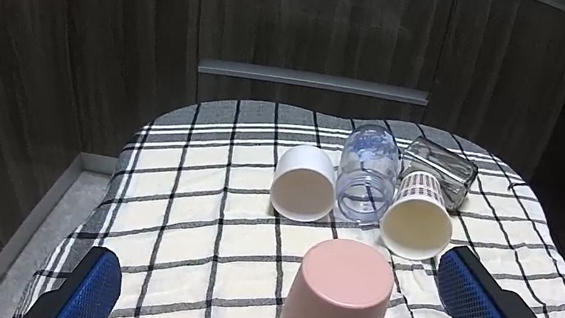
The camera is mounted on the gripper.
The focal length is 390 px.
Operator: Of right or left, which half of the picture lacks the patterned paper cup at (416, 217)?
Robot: left
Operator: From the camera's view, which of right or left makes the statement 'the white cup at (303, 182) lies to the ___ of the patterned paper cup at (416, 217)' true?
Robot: left
